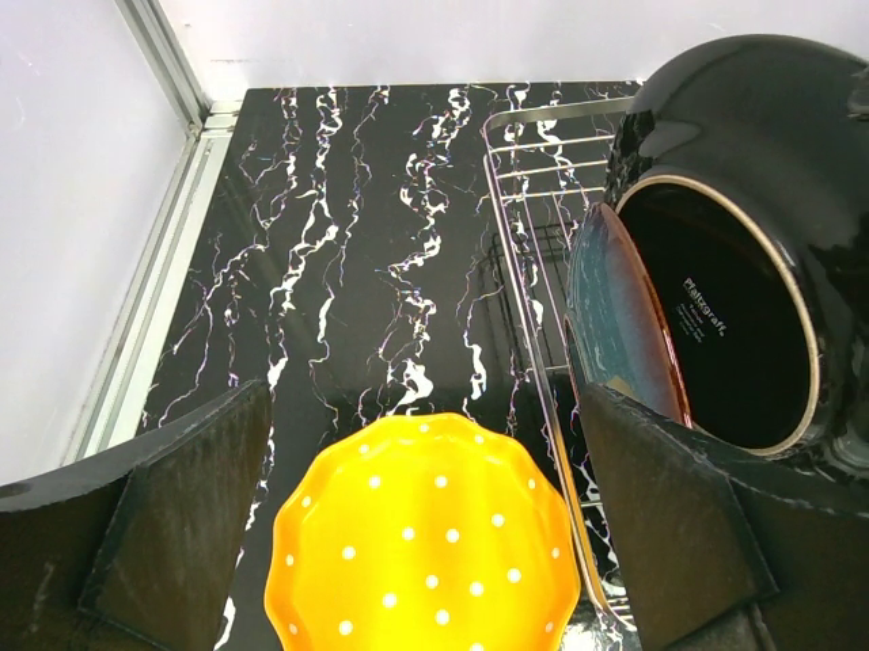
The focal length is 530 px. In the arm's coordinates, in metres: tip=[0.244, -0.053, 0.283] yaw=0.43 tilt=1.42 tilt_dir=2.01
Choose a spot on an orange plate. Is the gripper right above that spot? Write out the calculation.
Orange plate: at (424, 529)
Spot straight below the gripper: (447, 544)
Gap right in the picture ~ -0.016 m
Gap up in the picture ~ 0.010 m
Picture right, in the arm's axes = (cos(yaw), sin(yaw)) = (cos(0.43), sin(0.43)) = (0.909, 0.417)
Picture up, in the arm's axes = (-sin(yaw), cos(yaw)) = (-0.417, 0.909)
Move = gap right * picture right + gap up * picture up = -0.016 * (0.909, 0.417) + 0.010 * (-0.417, 0.909) = (-0.019, 0.002) m
Target = tip + move = (0.244, -0.053) + (-0.019, 0.002) = (0.225, -0.051) m
Length of the move = sqrt((-0.019)**2 + 0.002**2) = 0.019 m
Lined up (within 0.02 m)? 0.019 < 0.02, so yes
